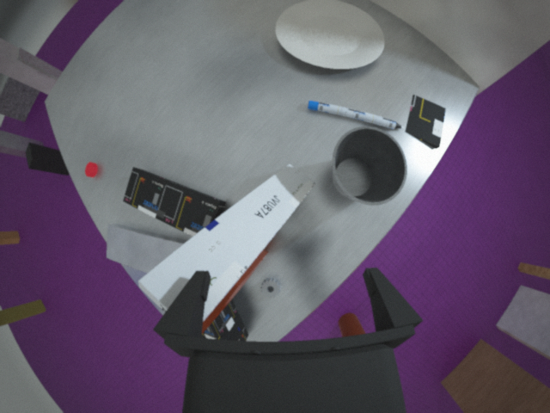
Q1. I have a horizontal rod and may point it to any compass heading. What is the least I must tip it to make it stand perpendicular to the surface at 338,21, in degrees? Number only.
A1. 89

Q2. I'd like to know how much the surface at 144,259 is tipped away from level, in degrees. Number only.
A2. 0

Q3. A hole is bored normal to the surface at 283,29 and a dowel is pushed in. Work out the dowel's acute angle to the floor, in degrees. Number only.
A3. 71

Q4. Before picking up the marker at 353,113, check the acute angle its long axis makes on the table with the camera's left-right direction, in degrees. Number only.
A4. 12

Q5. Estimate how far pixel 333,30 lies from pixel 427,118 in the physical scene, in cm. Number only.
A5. 22.4

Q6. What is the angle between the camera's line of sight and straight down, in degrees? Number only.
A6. 7

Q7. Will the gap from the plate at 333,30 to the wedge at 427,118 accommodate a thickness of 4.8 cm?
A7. Yes.

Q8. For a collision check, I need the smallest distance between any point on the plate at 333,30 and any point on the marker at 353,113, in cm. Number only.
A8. 6.1

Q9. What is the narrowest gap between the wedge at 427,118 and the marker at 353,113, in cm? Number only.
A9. 0.8

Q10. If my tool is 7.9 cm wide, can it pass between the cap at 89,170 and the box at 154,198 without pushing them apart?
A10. Yes.

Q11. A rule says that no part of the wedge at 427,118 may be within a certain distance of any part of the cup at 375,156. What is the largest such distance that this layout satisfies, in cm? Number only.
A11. 8.6

